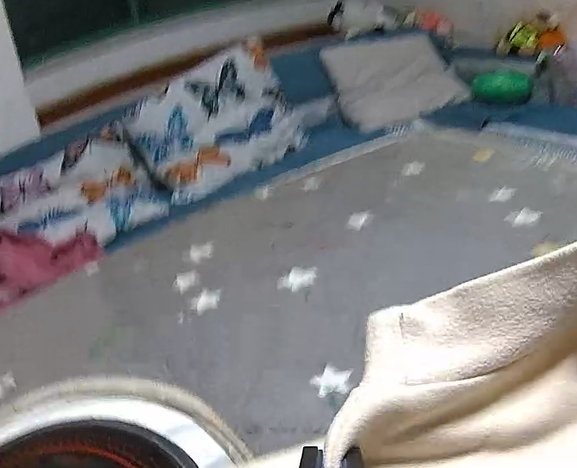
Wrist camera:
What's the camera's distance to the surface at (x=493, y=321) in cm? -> 15.0 cm
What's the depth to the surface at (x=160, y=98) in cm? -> 174.3 cm
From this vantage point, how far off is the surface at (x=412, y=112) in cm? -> 203.8 cm
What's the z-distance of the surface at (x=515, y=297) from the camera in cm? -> 15.0 cm
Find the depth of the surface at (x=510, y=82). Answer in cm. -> 193.6 cm
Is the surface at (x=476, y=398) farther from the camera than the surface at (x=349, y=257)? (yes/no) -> No
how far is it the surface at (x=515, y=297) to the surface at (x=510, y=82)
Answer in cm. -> 209.4 cm
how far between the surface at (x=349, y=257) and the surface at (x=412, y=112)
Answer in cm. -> 179.7 cm
